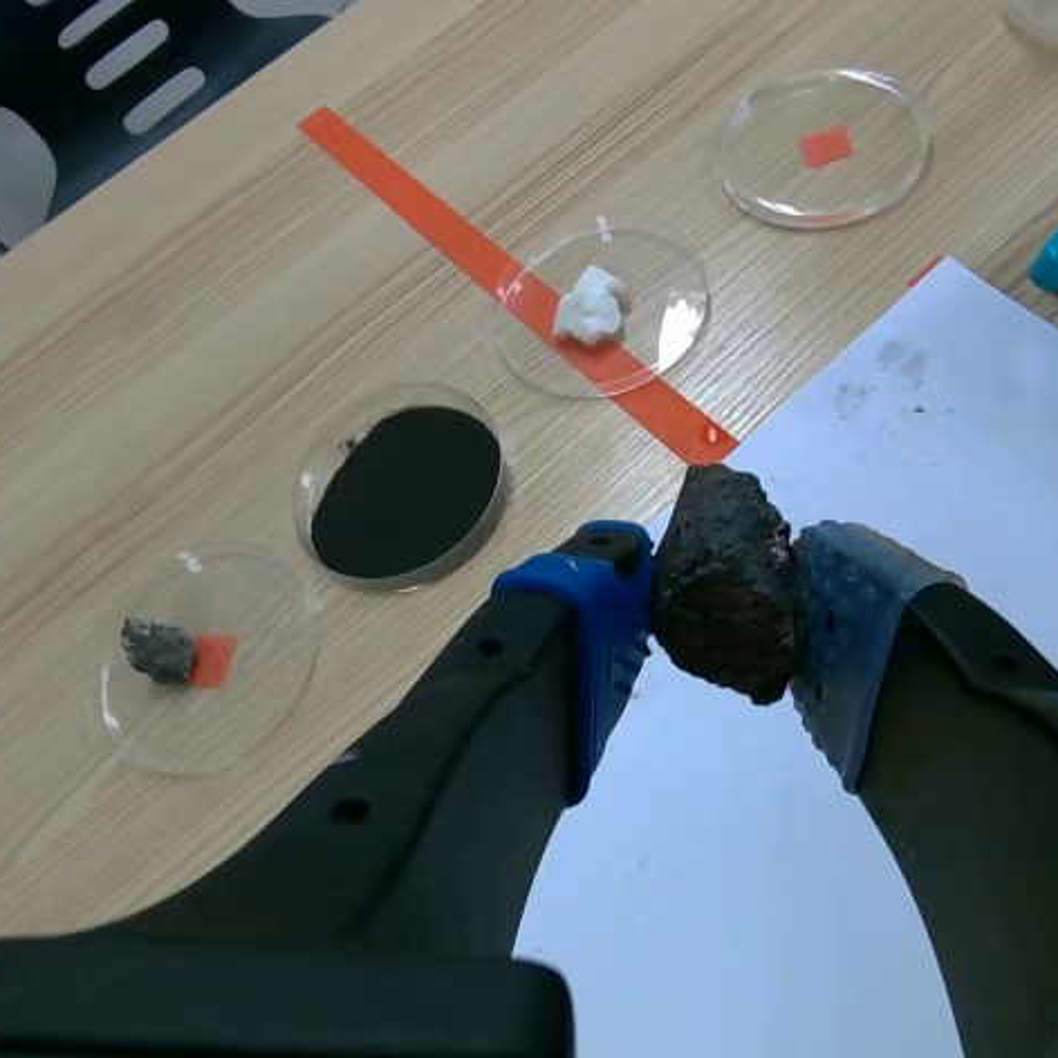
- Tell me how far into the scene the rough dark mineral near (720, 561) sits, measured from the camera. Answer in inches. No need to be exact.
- 5 in.
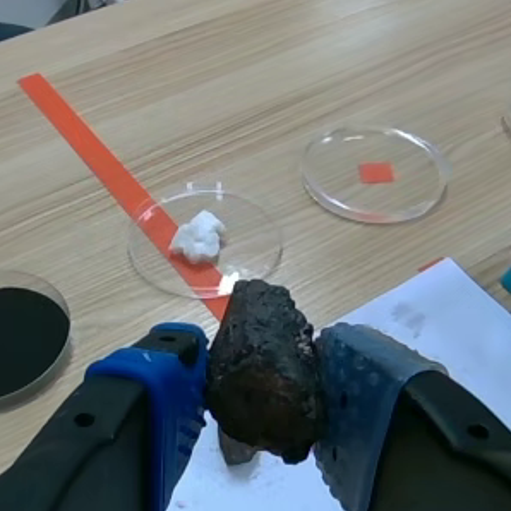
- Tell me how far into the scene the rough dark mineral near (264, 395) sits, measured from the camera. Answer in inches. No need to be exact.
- 5 in.
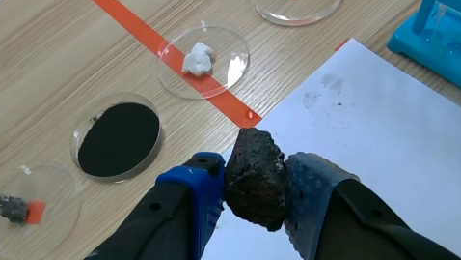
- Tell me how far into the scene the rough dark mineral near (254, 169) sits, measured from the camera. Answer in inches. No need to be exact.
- 5 in.
